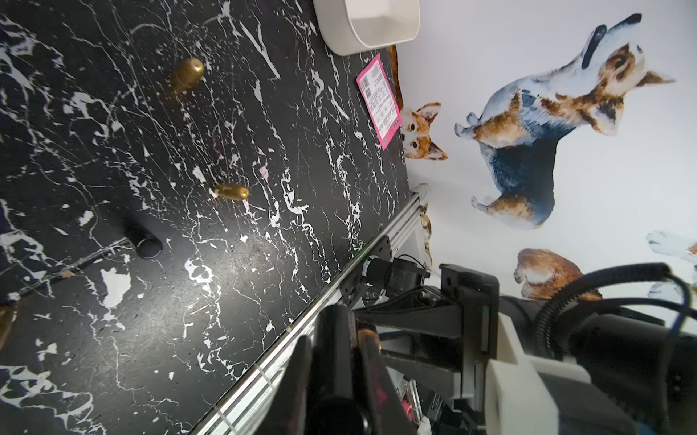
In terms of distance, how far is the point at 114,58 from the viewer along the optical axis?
0.246 metres

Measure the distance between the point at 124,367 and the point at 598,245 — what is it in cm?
85.5

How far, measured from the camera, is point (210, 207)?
0.326 meters

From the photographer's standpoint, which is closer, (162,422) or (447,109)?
(162,422)

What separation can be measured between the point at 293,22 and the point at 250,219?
301mm

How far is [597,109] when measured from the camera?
1.461ft

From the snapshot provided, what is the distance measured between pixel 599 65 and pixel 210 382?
0.792 m

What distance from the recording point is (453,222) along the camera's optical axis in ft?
2.404

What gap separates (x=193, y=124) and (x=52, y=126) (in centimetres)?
11.8

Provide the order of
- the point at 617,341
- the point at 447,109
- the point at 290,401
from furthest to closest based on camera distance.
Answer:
the point at 447,109, the point at 617,341, the point at 290,401

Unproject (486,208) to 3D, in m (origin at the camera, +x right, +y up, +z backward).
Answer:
(0.391, 0.009, -0.653)

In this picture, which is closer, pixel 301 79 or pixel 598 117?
pixel 301 79

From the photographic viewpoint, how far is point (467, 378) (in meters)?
0.168

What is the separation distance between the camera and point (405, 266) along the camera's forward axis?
1.633ft

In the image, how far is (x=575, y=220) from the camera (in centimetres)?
54.0

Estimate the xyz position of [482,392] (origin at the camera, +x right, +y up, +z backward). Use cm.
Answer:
(9.8, -11.7, -16.7)

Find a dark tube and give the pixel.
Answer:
(334,317)

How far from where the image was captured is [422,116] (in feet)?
2.135
